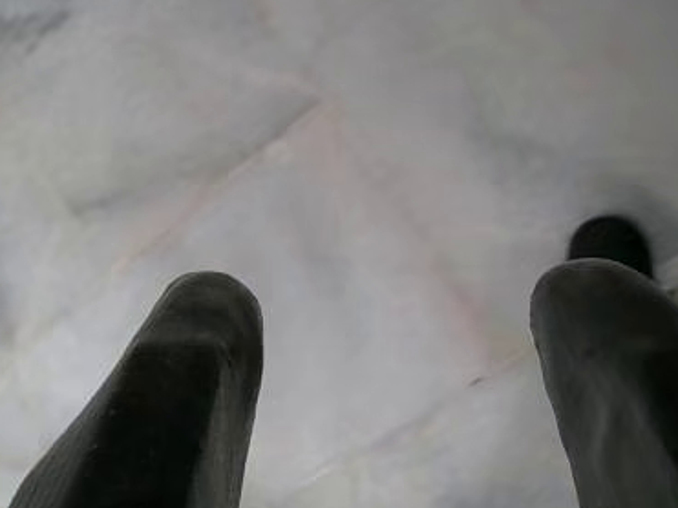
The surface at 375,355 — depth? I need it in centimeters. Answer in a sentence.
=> In camera coordinates, the surface at 375,355 has a depth of 65.8 centimeters.
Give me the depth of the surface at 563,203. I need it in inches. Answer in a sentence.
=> The surface at 563,203 is at a depth of 24.6 inches.
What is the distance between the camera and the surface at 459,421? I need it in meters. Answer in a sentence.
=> The depth of the surface at 459,421 is 0.650 meters.
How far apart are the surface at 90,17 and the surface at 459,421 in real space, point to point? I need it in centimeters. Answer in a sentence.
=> The straight-line distance between the surface at 90,17 and the surface at 459,421 is 49.0 centimeters.
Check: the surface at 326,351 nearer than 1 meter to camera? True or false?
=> True.
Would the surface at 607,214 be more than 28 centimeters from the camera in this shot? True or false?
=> True.
